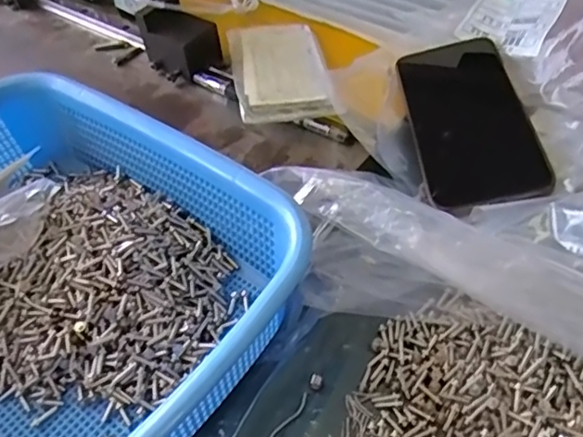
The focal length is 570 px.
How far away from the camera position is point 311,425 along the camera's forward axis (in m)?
0.306

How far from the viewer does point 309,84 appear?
0.429m

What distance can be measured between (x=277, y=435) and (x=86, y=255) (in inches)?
6.10

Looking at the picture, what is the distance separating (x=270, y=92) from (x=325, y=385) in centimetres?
21.8

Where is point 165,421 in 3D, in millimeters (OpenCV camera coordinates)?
(-52, 85, 237)

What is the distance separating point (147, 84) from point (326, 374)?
0.293 meters

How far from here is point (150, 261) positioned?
34.6 centimetres

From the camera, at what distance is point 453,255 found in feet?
1.076

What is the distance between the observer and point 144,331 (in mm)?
328

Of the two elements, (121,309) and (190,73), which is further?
(190,73)

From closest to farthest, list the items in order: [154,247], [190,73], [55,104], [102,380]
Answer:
[102,380], [154,247], [55,104], [190,73]

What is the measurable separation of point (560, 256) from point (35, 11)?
0.547m

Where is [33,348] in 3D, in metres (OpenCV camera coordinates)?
(-0.150, 0.076, 0.331)

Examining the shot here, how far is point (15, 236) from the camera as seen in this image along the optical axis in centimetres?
36.2

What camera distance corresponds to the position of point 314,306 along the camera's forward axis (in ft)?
1.077

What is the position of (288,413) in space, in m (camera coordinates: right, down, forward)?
(-0.002, 0.105, 0.307)

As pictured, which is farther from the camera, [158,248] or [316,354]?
[158,248]

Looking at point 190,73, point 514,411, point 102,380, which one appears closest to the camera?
point 514,411

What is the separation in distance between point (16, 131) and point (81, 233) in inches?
5.15

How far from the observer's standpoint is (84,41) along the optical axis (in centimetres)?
53.1

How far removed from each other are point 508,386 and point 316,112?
0.711 feet

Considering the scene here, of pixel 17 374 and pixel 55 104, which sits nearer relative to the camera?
pixel 17 374

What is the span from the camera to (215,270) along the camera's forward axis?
1.184 feet
